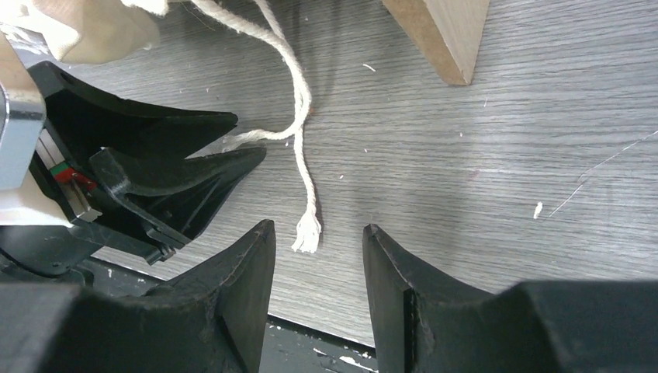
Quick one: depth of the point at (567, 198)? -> 16.0 cm
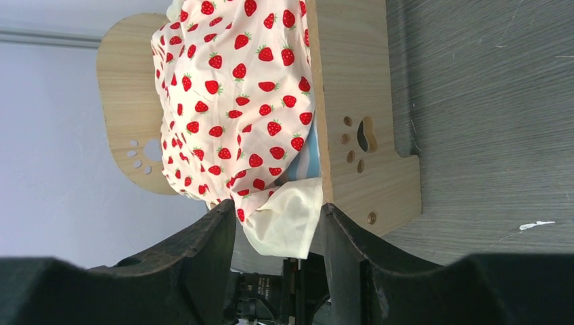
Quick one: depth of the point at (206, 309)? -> 9.0 cm
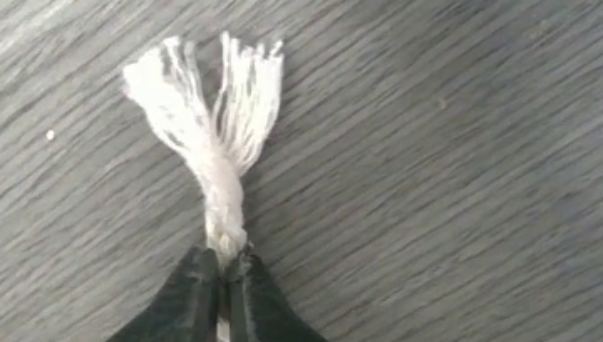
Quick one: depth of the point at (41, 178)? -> 14.0 cm
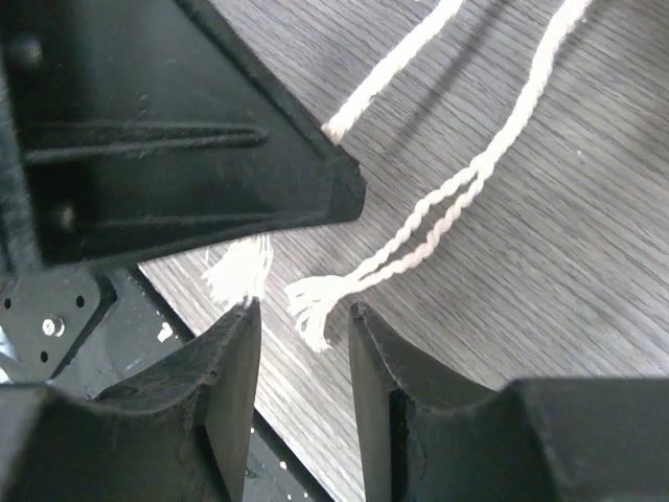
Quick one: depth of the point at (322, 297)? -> 18.2 cm
